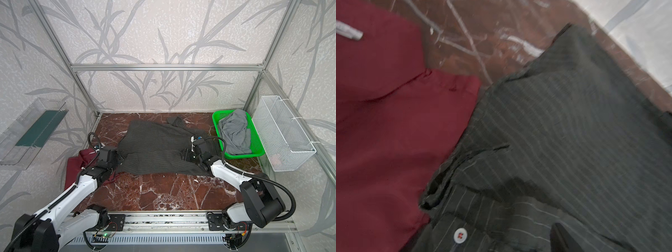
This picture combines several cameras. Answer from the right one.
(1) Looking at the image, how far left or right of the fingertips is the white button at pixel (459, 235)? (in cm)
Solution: For the white button at pixel (459, 235): 2.7 cm to the left.
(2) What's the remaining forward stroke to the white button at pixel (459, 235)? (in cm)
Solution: Looks like 4.9 cm.
